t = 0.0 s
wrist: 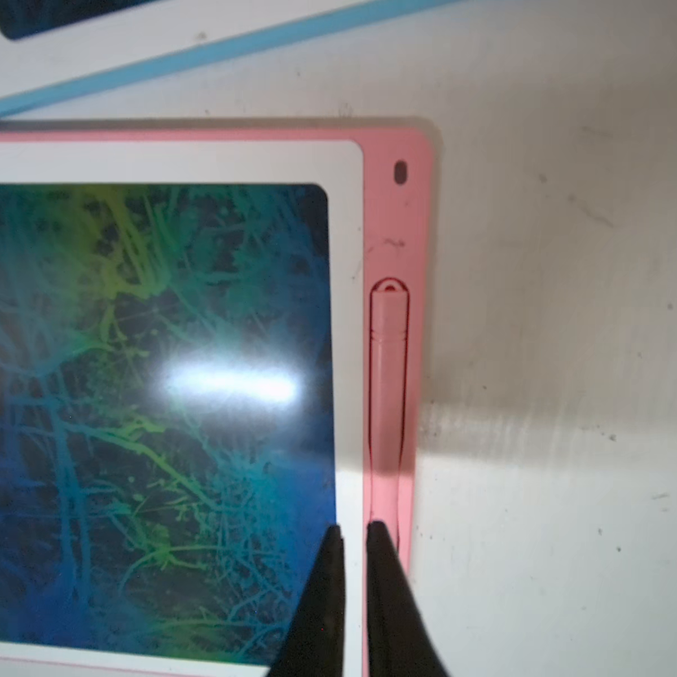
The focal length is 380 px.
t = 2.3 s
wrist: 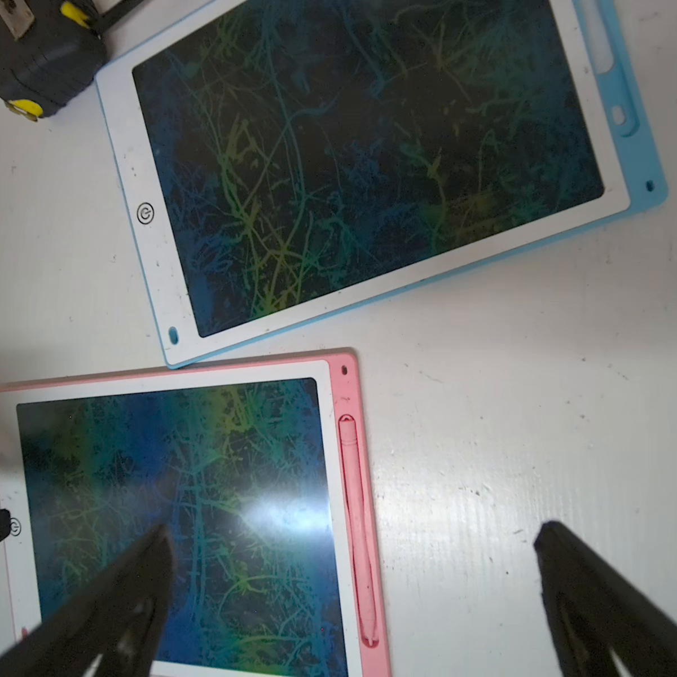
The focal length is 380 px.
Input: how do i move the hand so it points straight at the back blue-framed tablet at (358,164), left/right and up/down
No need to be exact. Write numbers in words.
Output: right: one centimetre and up: seven centimetres
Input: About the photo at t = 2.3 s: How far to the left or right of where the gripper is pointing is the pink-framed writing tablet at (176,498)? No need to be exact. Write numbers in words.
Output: left: eleven centimetres
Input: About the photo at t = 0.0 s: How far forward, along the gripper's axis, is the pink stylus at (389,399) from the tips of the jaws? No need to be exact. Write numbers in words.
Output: three centimetres
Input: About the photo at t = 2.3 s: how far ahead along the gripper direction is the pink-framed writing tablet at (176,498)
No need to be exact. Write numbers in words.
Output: eleven centimetres
